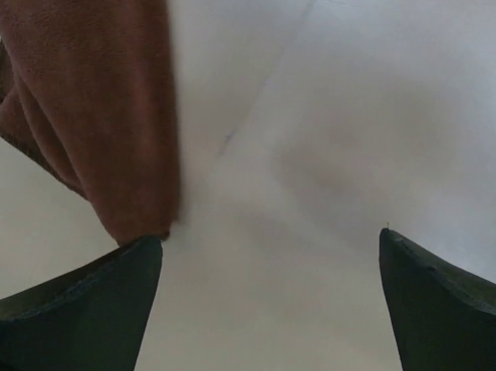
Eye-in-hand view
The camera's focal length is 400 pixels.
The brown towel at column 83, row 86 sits 5.3 in from the gripper's fingertips.
